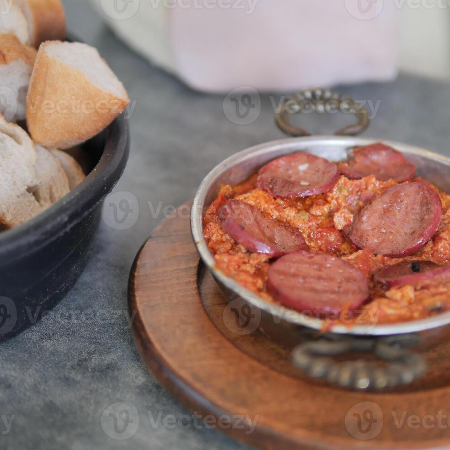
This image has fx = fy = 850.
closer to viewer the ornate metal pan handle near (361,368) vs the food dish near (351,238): The ornate metal pan handle.
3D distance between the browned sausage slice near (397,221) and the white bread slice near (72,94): 177 mm.
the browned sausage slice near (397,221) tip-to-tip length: 50 mm.
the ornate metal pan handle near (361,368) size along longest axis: 56 mm.
